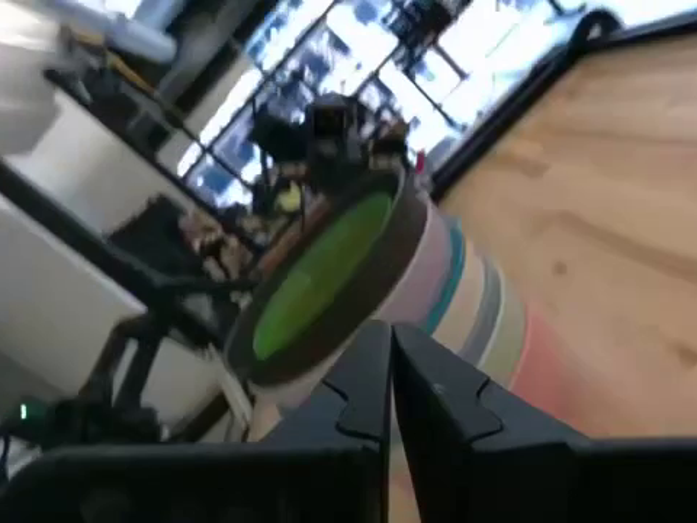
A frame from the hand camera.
The photo places the spot at pixel <28, 58> at a depth of 3.20 meters.
In camera coordinates, the spot at pixel <222, 137> has a depth of 4.05 meters.
The distance separating the spot at pixel <413, 345> and the spot at pixel <452, 67> is roughly 4.27 meters.
Comparing how far the spot at pixel <452, 67> and the spot at pixel <31, 71> are from the camera, the farther is the spot at pixel <452, 67>.
In the depth comparison of the spot at pixel <600, 151> and the spot at pixel <413, 345>, the closer one is the spot at pixel <413, 345>.
Looking through the camera, the spot at pixel <89, 336> is about 3.89 meters away.
